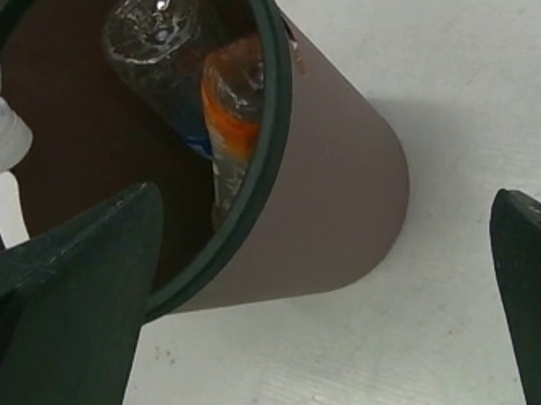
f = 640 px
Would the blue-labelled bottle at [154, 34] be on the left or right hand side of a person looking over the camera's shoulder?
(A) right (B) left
B
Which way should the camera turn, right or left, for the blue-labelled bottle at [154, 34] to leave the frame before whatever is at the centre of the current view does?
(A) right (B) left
A
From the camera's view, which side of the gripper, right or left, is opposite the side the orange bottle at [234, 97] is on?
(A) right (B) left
A
